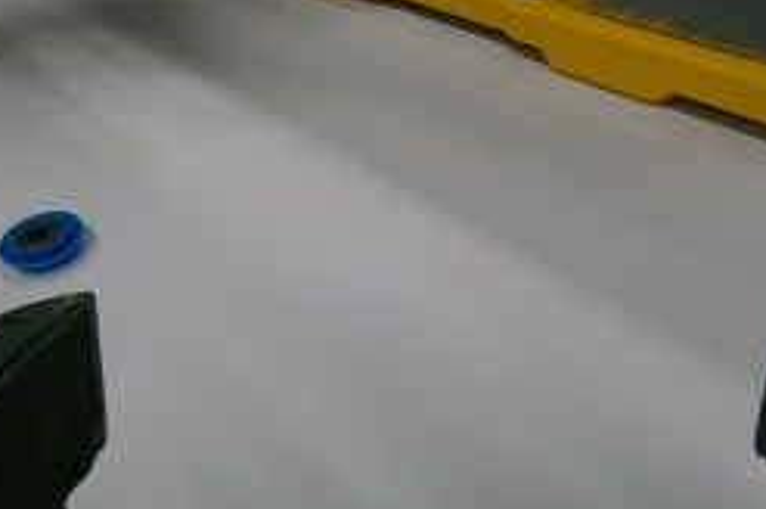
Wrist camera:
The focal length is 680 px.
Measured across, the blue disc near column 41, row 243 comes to 29 mm.
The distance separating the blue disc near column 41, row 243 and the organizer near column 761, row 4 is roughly 273 mm.
